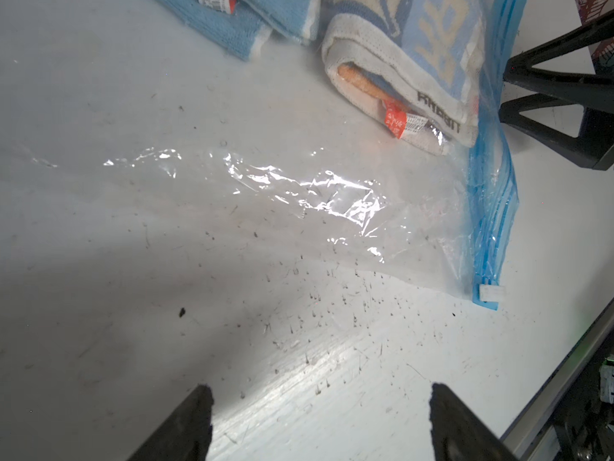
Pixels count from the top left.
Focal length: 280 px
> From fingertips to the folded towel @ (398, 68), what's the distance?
17.2cm away.
